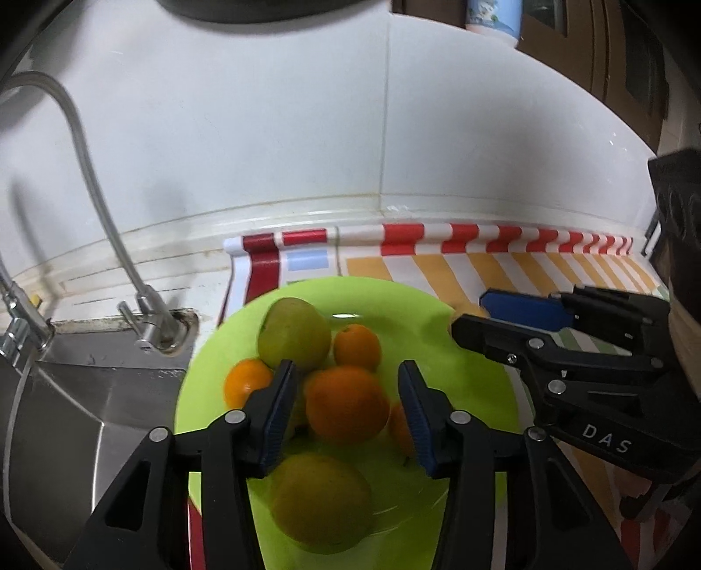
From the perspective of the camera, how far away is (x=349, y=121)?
0.651 ft

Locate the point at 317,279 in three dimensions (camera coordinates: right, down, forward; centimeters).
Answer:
(-2.5, -1.5, 22.5)

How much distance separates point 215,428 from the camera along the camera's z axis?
0.227 ft

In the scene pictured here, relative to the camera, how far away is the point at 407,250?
28.1 cm

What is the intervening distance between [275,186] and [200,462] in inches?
9.16

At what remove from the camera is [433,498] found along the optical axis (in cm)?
11.5

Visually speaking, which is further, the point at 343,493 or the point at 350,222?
the point at 350,222

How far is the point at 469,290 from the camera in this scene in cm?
24.7

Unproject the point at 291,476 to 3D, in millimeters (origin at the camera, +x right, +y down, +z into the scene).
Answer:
(-24, 76, 94)

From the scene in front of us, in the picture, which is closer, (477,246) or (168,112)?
(168,112)

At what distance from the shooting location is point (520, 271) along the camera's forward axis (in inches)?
10.69

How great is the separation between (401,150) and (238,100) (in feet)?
0.512

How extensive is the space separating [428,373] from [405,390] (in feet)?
0.276

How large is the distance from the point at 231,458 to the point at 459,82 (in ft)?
0.979

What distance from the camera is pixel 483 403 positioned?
152mm

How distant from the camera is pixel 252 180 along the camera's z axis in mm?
225

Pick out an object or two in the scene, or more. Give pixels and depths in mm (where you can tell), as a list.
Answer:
- lime-green plate [438,346]: 188 mm
- steel sink [88,403]
- large orange [345,403]

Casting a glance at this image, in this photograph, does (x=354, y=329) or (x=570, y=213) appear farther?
(x=570, y=213)
